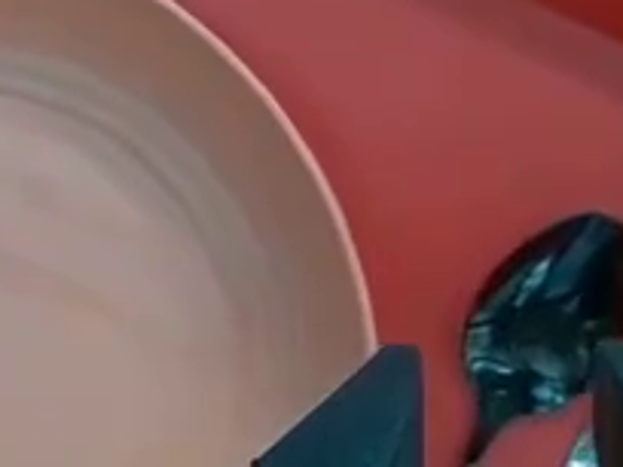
What's the distance to the spot at 401,16 from the camera position?
A. 0.143 m
B. 0.286 m
Answer: B.
The spot at 349,120 closer than 0.5 m to the lens?
A. Yes
B. No
Answer: A.
what's the real distance the spot at 401,16 to the spot at 349,120
A. 0.034 m
B. 0.054 m
Answer: A.
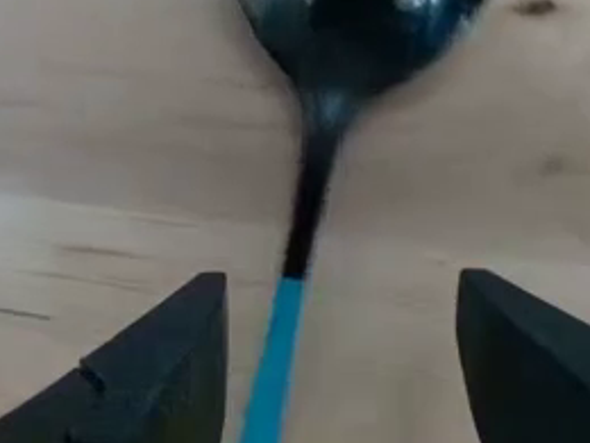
What's the distance to the spot at 509,273 from the camera position?
A. 0.033 m
B. 0.253 m
C. 0.065 m
D. 0.128 m
Answer: D.
The spot at 175,162 closer than 0.084 m to the lens?
A. No
B. Yes
Answer: A.
what's the real distance the spot at 523,219 to the spot at 511,78
Measure in meters.
Answer: 0.024 m
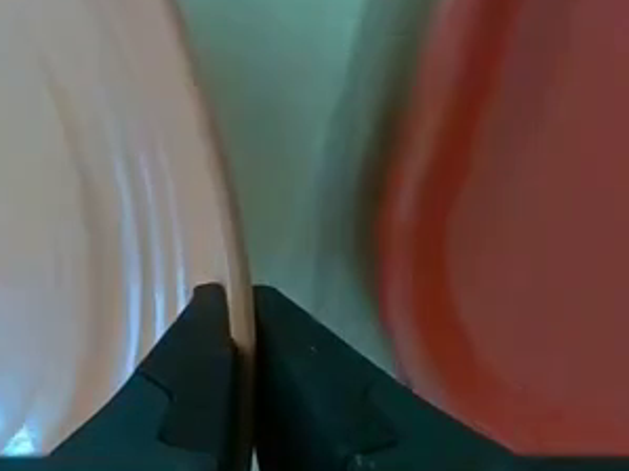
What's the distance to the spot at 102,242 from the camera position?
A. 0.125 m
B. 0.081 m
Answer: A.
The spot at 289,339 closer than 0.047 m to the lens?
A. Yes
B. No
Answer: B.
what's the real distance the spot at 537,261 to the spot at 615,34
A. 0.033 m
B. 0.009 m
C. 0.017 m
D. 0.063 m
Answer: D.
